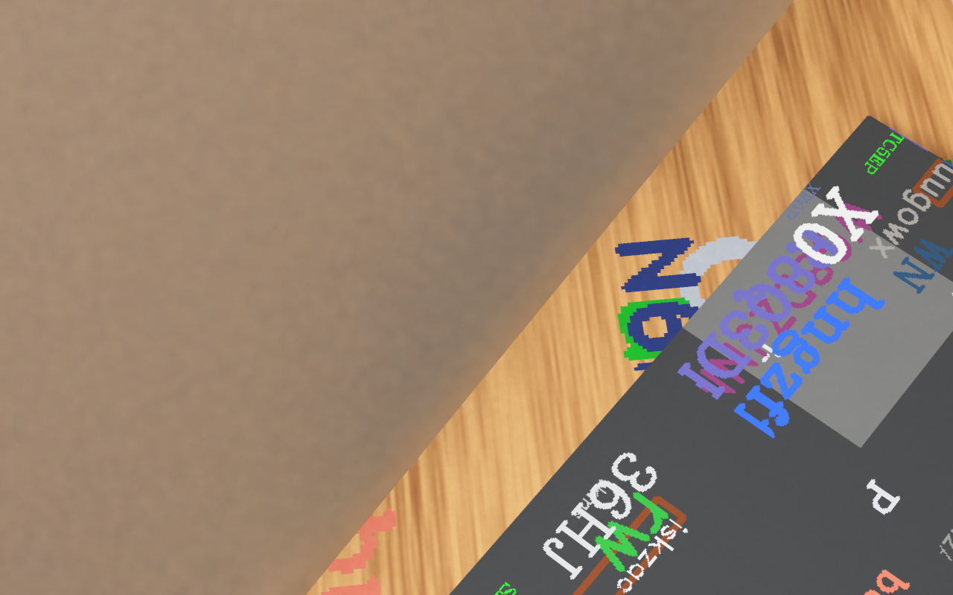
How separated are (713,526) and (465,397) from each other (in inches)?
2.29

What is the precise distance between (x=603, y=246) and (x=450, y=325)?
5.9 cm

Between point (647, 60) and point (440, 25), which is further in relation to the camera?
point (647, 60)

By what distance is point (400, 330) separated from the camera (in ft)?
0.959

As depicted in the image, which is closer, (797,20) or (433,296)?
(433,296)

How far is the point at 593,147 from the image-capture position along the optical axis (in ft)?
1.074

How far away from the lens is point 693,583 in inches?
12.04

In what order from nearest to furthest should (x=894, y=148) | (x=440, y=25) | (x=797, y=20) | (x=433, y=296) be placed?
(x=440, y=25), (x=433, y=296), (x=894, y=148), (x=797, y=20)

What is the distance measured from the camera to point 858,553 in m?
0.308

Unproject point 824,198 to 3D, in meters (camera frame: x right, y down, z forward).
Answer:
(0.068, -0.020, 0.346)

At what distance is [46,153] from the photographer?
17.9 centimetres

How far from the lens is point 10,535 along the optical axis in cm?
21.5

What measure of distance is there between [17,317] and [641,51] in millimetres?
160

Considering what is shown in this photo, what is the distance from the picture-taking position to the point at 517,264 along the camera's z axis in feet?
1.071

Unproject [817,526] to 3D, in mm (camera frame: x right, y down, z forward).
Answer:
(60, 41, 311)

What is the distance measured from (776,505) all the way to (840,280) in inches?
1.93

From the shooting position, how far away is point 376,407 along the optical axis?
30.3 cm

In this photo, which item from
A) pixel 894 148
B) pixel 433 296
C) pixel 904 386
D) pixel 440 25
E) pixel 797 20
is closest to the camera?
pixel 440 25

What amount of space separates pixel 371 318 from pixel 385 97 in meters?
0.050

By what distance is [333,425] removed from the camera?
289mm

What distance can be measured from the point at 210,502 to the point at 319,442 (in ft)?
0.097

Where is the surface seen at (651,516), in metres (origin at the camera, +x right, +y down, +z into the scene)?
(0.031, 0.039, 0.312)
